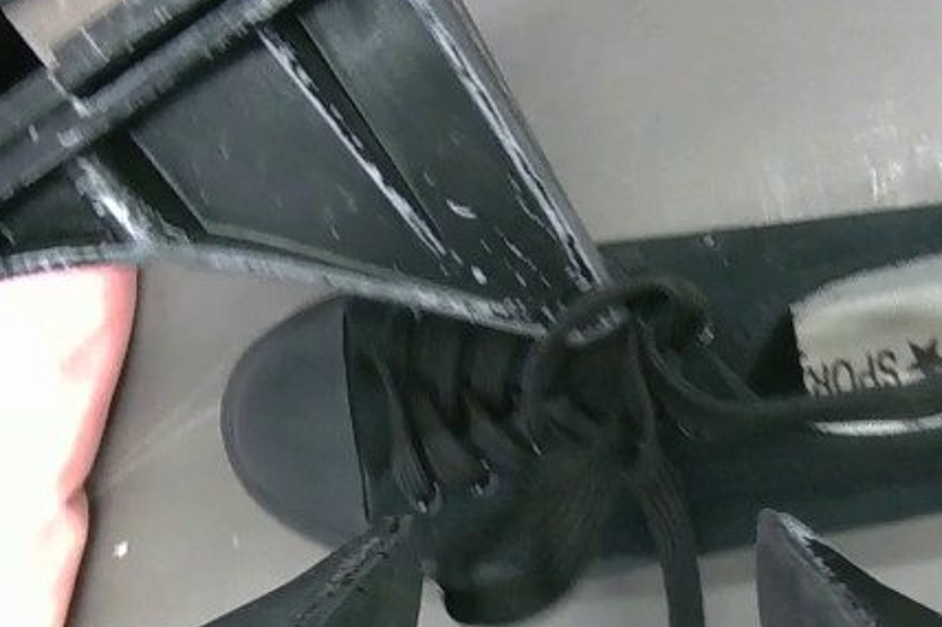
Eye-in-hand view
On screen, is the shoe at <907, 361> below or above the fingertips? The shoe at <907, 361> appears above the fingertips in the picture.
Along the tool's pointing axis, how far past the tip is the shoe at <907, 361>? Roughly 6.1 cm.
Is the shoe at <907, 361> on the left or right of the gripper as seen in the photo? Right, judging by the image.
